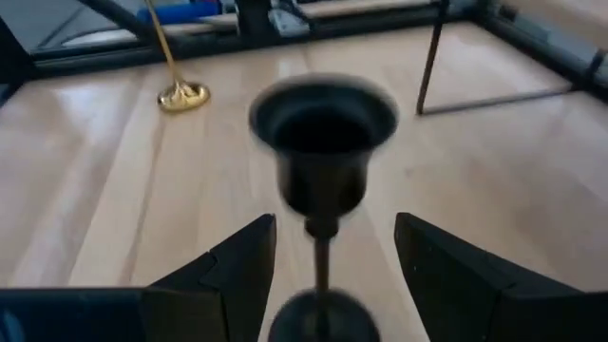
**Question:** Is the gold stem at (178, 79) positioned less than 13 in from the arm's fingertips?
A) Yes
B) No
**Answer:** B

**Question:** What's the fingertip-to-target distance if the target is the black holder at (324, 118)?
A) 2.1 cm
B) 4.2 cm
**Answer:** B

